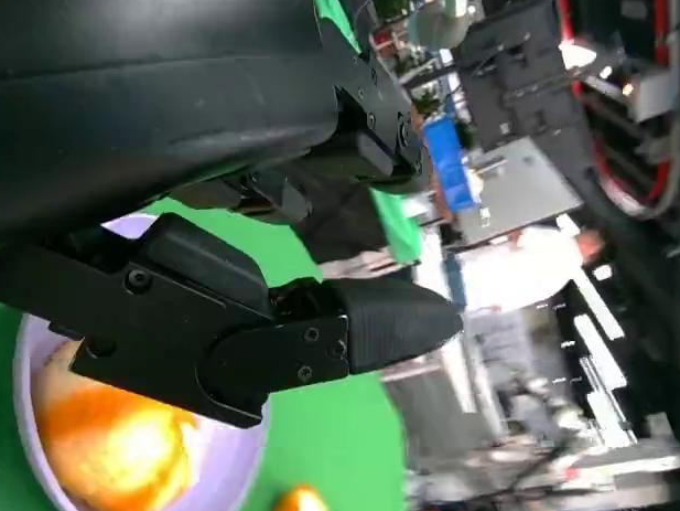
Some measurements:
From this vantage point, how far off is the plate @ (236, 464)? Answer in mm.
About 305 millimeters

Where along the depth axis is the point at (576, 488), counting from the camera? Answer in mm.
About 2348 millimeters

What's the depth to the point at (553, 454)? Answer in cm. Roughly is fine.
About 237 centimeters

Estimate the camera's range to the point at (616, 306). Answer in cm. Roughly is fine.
About 523 centimeters

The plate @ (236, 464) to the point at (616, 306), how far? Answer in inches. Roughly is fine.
About 238 inches

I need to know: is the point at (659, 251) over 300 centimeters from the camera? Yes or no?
Yes

